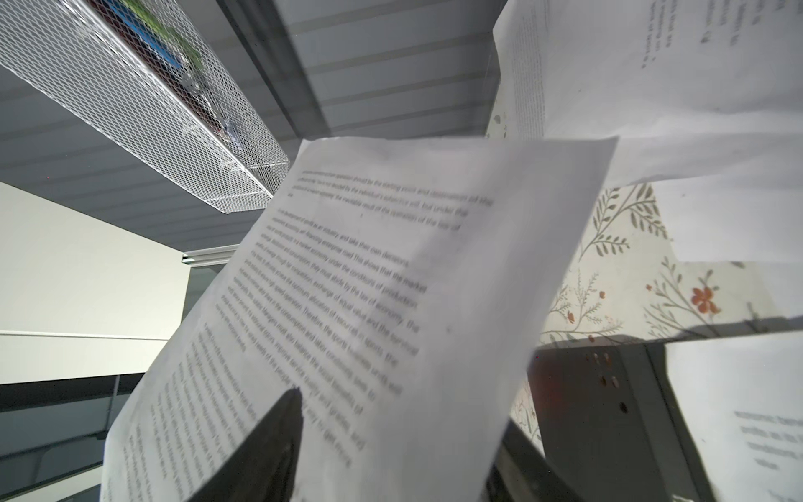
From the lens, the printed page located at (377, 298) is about five inches away.
